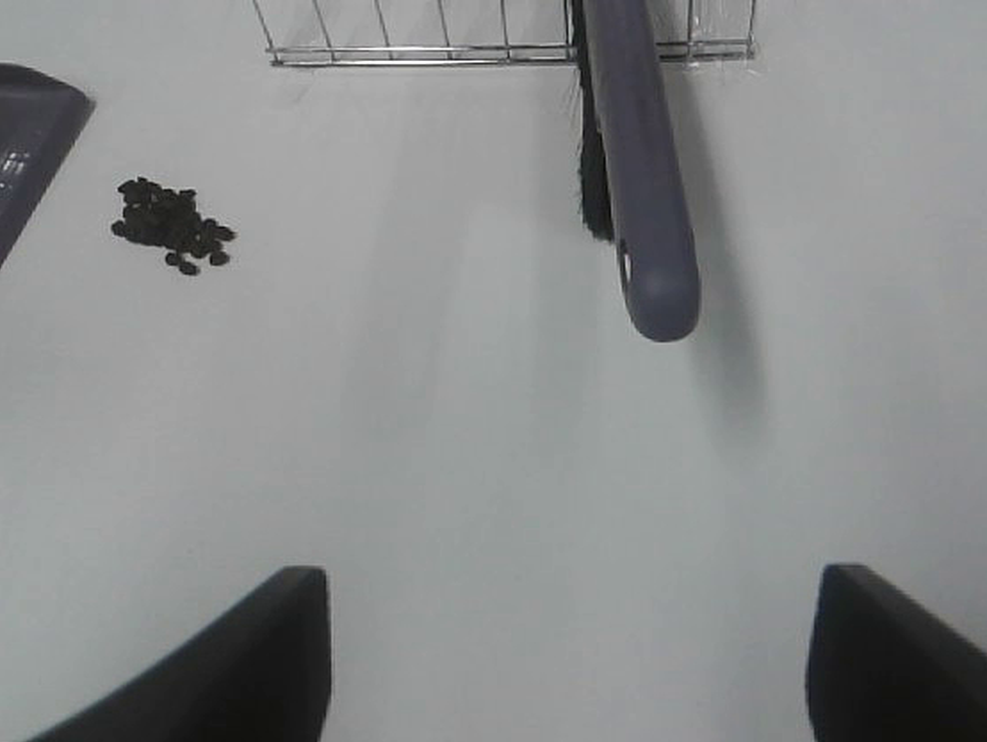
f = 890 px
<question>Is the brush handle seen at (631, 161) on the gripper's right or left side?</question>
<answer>Right</answer>
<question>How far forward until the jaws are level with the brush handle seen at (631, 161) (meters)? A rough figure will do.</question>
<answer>0.24 meters</answer>
